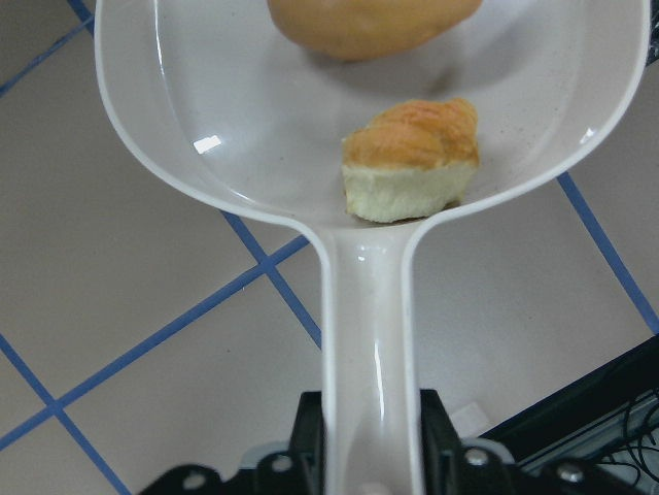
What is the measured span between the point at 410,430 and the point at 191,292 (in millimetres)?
323

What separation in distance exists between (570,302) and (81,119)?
43.3cm

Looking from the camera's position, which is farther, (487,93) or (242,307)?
(242,307)

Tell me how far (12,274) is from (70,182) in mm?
106

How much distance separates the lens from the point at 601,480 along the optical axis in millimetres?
101

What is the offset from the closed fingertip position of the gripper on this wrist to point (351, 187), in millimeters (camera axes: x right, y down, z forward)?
(-3, -84, 53)

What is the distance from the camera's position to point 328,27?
8.65 inches

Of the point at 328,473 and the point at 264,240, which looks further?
the point at 264,240

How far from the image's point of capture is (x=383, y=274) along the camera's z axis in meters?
0.16

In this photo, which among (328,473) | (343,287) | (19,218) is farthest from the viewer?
(19,218)

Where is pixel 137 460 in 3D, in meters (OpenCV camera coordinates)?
(-0.189, 0.208, 0.466)

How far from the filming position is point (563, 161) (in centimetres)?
17.4

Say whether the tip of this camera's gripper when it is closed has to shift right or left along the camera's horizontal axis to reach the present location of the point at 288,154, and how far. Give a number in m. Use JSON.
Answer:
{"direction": "left", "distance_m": 0.032}

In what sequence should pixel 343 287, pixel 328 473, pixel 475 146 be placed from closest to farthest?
pixel 328 473, pixel 343 287, pixel 475 146

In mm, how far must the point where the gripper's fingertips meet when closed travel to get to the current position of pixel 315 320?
267

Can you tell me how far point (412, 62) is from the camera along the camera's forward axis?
0.745 feet

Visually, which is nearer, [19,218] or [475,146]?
[475,146]

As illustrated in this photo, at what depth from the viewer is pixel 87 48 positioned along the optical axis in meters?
0.38

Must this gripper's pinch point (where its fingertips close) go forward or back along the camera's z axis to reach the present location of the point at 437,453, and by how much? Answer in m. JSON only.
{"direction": "back", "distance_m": 0.037}

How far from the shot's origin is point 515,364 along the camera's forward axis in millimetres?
420

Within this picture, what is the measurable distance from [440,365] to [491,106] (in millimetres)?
271

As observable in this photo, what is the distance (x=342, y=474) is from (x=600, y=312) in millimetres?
350

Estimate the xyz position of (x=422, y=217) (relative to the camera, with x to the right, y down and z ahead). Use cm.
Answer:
(3.7, -1.2, 19.5)

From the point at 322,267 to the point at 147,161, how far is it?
3.05 inches

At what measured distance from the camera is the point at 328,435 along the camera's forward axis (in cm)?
13.9

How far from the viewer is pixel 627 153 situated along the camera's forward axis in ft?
1.24

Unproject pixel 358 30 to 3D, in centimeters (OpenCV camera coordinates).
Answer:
(1.2, -9.9, 21.9)
